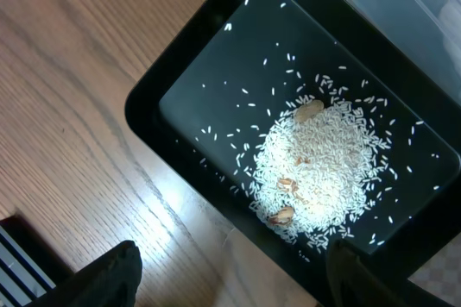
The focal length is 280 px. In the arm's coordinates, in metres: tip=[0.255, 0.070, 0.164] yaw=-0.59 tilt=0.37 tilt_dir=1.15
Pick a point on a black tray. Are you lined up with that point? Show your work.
Black tray: at (173, 106)
Spot straight below the gripper: (242, 174)
Gap right in the image ≈ -0.066 m
Gap up in the image ≈ 0.064 m
Image right, in the arm's axes = (cos(yaw), sin(yaw)) = (cos(-0.59), sin(-0.59)) = (0.831, -0.556)
Image up, in the arm's axes = (-sin(yaw), cos(yaw)) = (0.556, 0.831)
Move = gap right × image right + gap up × image up = -0.066 × (0.831, -0.556) + 0.064 × (0.556, 0.831) = (-0.019, 0.090) m
Goal = tip + move = (0.255, 0.070) + (-0.019, 0.090) = (0.236, 0.160) m
Distance to move = √((-0.019)² + 0.090²) = 0.092 m
Lined up (within 0.02 m)? 0.092 ≥ 0.02, so no
